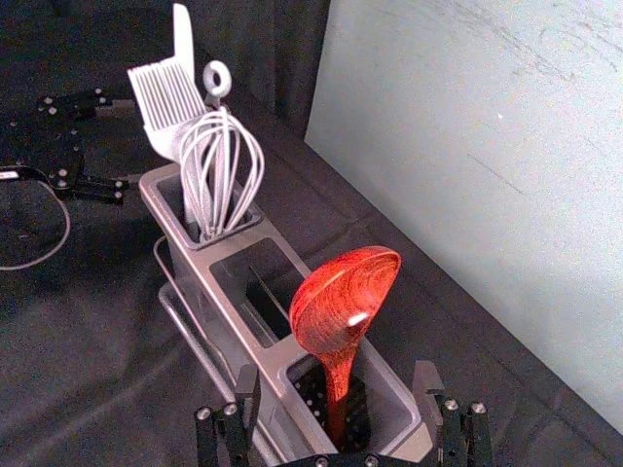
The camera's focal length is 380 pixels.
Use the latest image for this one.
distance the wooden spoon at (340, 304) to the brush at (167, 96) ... 14.1 cm
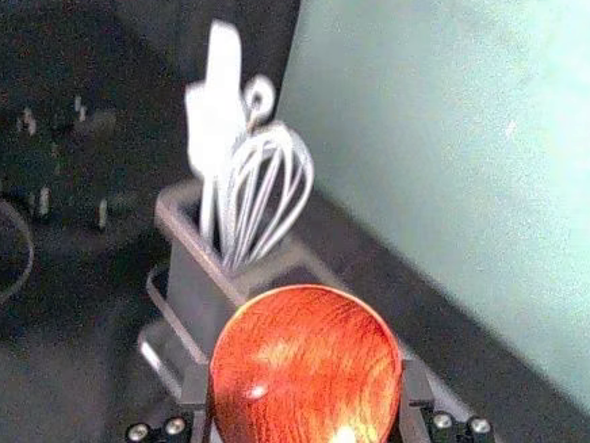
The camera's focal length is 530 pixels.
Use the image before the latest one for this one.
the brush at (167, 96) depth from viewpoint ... 20.3 cm
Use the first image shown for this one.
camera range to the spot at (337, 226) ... 48.4 cm
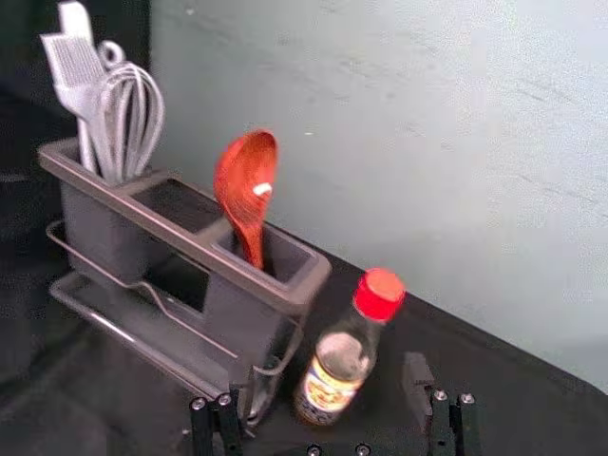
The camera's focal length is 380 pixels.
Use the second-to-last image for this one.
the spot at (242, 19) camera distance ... 90.0 cm
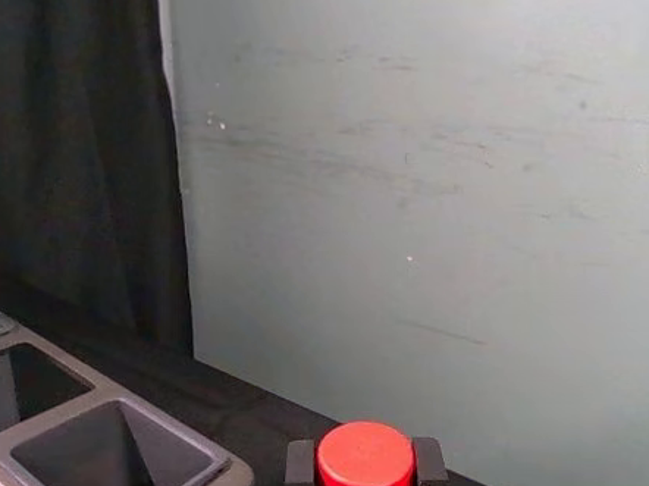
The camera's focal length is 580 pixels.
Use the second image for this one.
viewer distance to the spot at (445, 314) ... 54.5 cm
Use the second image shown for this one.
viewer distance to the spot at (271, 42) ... 91.8 cm
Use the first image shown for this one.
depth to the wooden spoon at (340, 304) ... 17.9 cm
